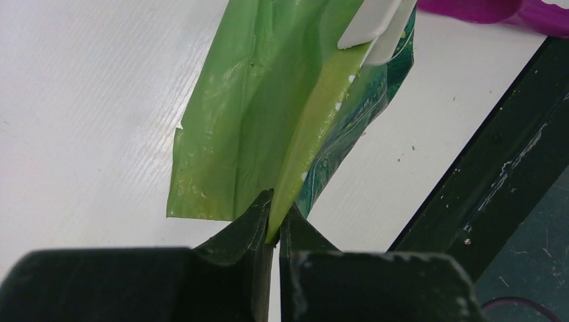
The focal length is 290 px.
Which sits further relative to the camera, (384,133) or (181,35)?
(384,133)

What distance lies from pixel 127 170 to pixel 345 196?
0.741 ft

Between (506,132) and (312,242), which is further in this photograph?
(506,132)

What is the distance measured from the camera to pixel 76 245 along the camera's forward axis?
28.7cm

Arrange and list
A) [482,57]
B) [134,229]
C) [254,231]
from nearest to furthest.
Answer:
1. [254,231]
2. [134,229]
3. [482,57]

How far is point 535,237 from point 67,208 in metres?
0.559

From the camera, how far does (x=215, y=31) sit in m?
0.265

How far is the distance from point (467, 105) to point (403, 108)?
3.14 inches

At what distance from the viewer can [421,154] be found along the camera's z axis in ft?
1.090

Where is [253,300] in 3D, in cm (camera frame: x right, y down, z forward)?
(-0.8, 3.2, 6.8)

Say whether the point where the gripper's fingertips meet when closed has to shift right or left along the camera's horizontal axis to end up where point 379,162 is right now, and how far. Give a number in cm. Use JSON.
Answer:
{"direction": "right", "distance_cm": 10.6}

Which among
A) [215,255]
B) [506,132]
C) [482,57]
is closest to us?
[215,255]

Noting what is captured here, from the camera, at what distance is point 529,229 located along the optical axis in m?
0.382

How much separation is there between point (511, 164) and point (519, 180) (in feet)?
0.086

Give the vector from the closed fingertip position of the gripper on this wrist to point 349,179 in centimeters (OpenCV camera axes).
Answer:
(7.2, 0.0, 17.3)

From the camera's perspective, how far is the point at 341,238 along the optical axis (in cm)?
33.8

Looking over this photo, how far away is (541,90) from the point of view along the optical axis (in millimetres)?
340

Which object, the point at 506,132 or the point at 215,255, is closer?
the point at 215,255

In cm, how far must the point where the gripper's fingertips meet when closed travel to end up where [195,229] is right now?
18.8

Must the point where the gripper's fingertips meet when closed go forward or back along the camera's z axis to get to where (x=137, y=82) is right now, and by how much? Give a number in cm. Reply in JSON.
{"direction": "forward", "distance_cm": 11.4}

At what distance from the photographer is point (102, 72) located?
257mm

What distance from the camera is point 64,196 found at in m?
0.274

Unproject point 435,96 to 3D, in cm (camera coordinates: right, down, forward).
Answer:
(16.2, -7.5, 31.9)

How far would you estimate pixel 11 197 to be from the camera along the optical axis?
26.6cm

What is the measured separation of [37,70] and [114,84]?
61 mm

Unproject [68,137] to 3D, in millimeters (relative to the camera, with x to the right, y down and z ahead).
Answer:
(-202, -25, 264)

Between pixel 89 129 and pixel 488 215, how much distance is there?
458mm
